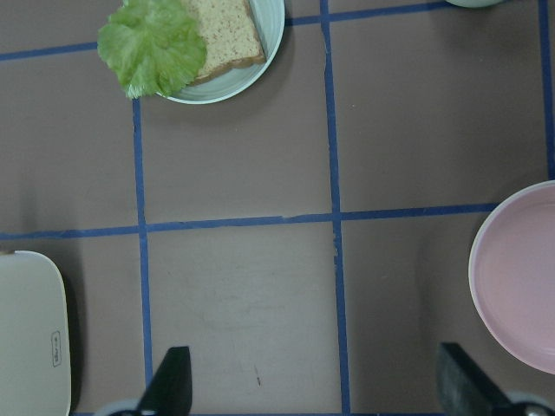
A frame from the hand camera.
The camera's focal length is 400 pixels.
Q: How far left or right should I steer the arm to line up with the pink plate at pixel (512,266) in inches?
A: Right: 9.6 in.
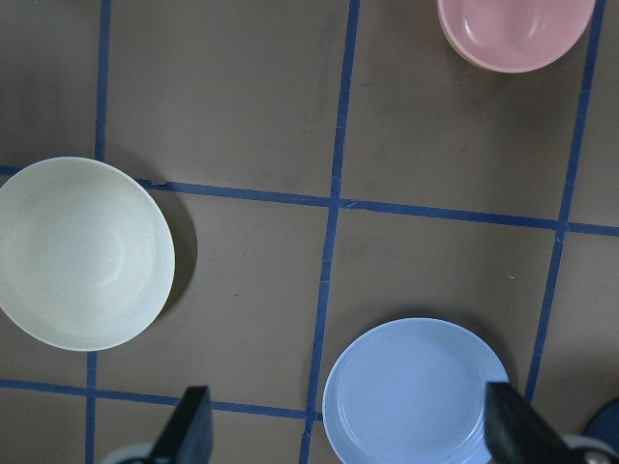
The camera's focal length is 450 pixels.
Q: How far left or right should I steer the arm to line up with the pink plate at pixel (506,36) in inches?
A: Right: 6.9 in.
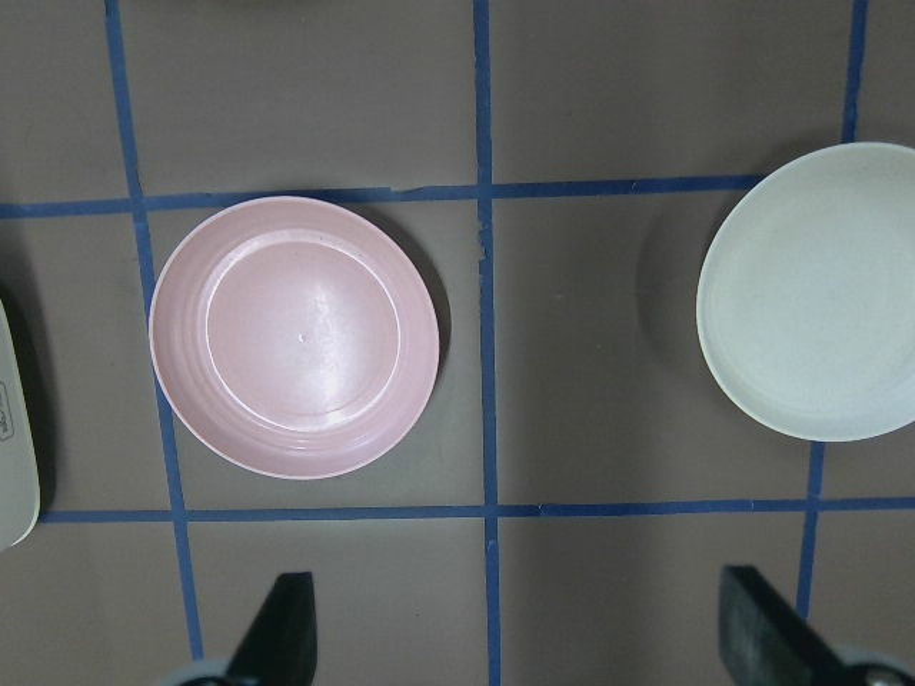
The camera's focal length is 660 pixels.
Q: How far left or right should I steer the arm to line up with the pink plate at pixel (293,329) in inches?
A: Left: 5.4 in.
